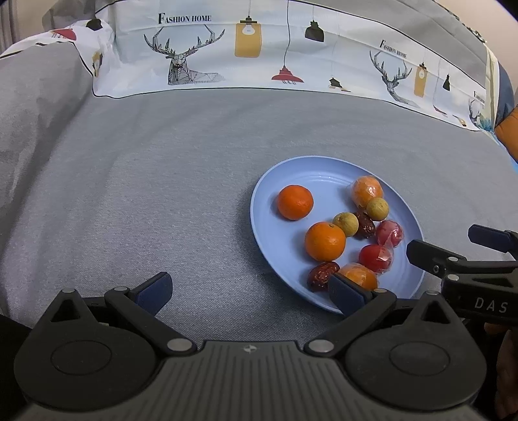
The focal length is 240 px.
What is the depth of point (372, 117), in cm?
44.8
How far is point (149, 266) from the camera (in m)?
0.19
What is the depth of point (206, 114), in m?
0.36
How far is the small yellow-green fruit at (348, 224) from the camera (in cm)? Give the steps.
Actual size ≈ 2.6 cm
Opposite edges: (338, 213), (356, 232)
Size in pixels = √((356 - 338)² + (232 - 213)²) = 26 px
Distance from the camera = focal length · actual size / size in pixels = 240 · 2.6 / 26 = 24.0 cm
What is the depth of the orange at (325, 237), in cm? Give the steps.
Actual size ≈ 3.5 cm
Opposite edges: (325, 221), (325, 261)
Size in pixels = 261 - 221 = 40 px
Distance from the camera = focal length · actual size / size in pixels = 240 · 3.5 / 40 = 21.0 cm
